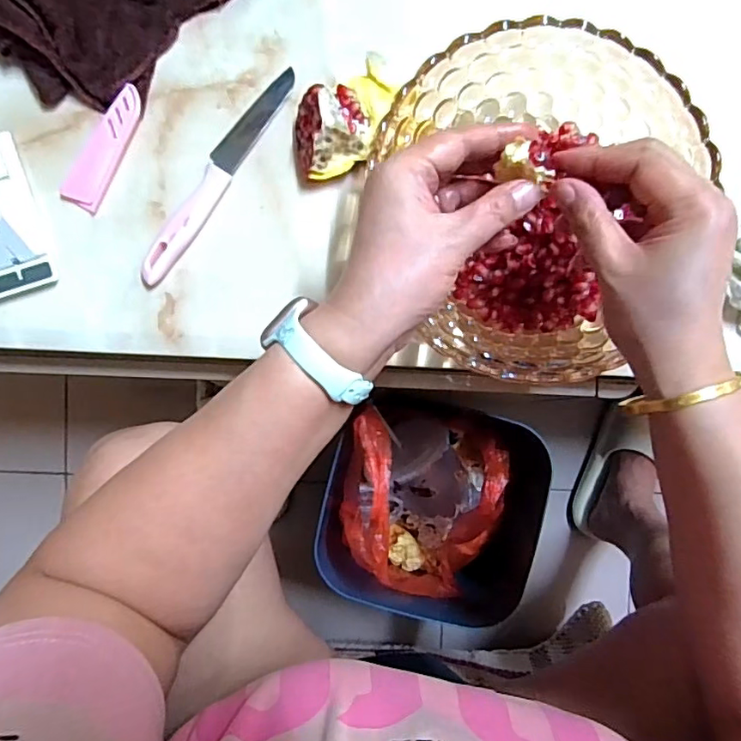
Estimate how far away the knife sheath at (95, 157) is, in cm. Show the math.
Edges: (134, 86), (75, 205)
Actual size across the view ≈ 10.1 cm
Size in the image = √((134 - 75)² + (205 - 86)²) = 133 px
Focal length ≈ 550 px
Depth = focal length · actual size / size in the image = 550 · 10.1 / 133 = 41.8 cm
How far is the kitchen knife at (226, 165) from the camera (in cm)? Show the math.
Edges: (287, 68), (144, 287)
Actual size across the view ≈ 20.1 cm
Size in the image = √((287 - 144)² + (287 - 68)²) = 262 px
Depth = focal length · actual size / size in the image = 550 · 20.1 / 262 = 42.2 cm
